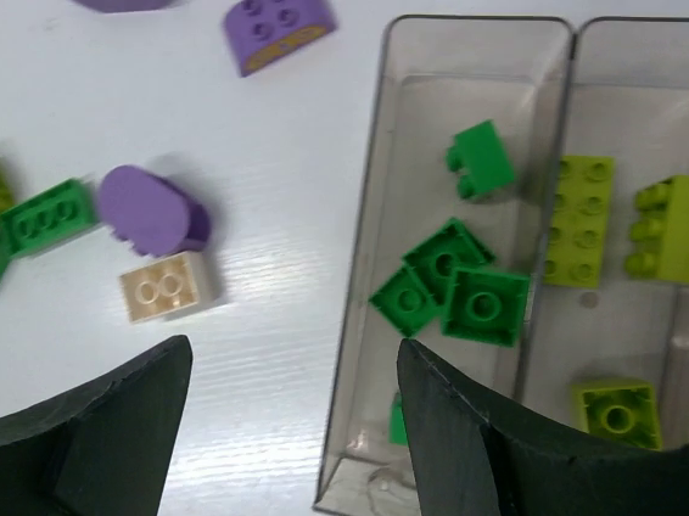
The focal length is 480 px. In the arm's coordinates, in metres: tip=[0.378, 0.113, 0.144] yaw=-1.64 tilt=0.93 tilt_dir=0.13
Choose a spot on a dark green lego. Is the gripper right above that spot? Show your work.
Dark green lego: at (479, 152)
Where the gripper would land: (340, 333)
Offset right in the image ≈ 0.063 m
Offset up in the image ≈ 0.086 m
Image right, in the arm's axes = (cos(yaw), sin(yaw)) = (cos(-1.64), sin(-1.64)) = (-0.069, -0.998)
Image up, in the arm's axes = (-sin(yaw), cos(yaw)) = (0.998, -0.069)
Move = offset right × image right + offset up × image up = 0.063 × (-0.069, -0.998) + 0.086 × (0.998, -0.069) = (0.081, -0.069) m
New position = tip + move = (0.378, 0.113) + (0.081, -0.069) = (0.459, 0.044) m
Length of the move = √(0.081² + (-0.069)²) = 0.106 m
Lined up (within 0.02 m)? 0.106 ≥ 0.02, so no
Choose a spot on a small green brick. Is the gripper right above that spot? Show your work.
Small green brick: at (487, 301)
Where the gripper would land: (340, 333)
Offset right in the image ≈ 0.065 m
Offset up in the image ≈ 0.015 m
Image right, in the arm's axes = (cos(yaw), sin(yaw)) = (cos(-1.64), sin(-1.64)) = (-0.069, -0.998)
Image up, in the arm's axes = (-sin(yaw), cos(yaw)) = (0.998, -0.069)
Move = offset right × image right + offset up × image up = 0.065 × (-0.069, -0.998) + 0.015 × (0.998, -0.069) = (0.010, -0.066) m
New position = tip + move = (0.378, 0.113) + (0.010, -0.066) = (0.388, 0.047) m
Length of the move = √(0.010² + (-0.066)²) = 0.067 m
Lined up (within 0.02 m)? 0.067 ≥ 0.02, so no
